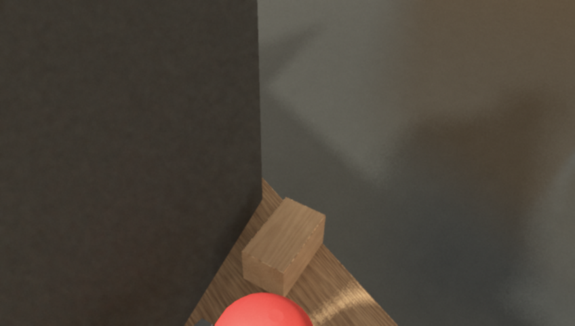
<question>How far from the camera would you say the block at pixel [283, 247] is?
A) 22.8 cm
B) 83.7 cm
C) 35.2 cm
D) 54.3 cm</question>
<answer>D</answer>
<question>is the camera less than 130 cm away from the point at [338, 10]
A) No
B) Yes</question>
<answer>A</answer>
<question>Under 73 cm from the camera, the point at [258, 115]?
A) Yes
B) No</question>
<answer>A</answer>
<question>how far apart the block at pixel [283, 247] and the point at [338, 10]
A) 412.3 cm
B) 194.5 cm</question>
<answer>B</answer>
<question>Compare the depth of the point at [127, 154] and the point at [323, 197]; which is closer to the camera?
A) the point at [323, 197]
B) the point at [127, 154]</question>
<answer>B</answer>
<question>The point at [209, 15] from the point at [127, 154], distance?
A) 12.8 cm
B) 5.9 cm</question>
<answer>A</answer>
